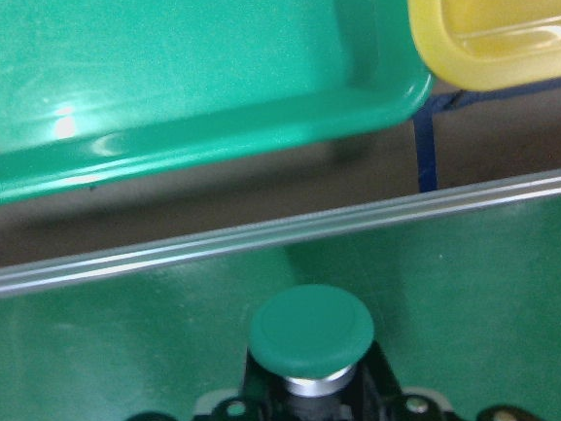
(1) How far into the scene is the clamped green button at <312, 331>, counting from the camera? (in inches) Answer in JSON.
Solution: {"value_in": 5.5}
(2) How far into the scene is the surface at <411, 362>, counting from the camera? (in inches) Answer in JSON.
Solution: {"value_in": 8.0}
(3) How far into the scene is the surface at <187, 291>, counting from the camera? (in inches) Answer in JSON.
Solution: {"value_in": 7.5}
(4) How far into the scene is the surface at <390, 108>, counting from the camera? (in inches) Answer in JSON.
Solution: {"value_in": 8.3}
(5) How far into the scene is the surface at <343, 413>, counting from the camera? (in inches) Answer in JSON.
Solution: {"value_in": 5.2}
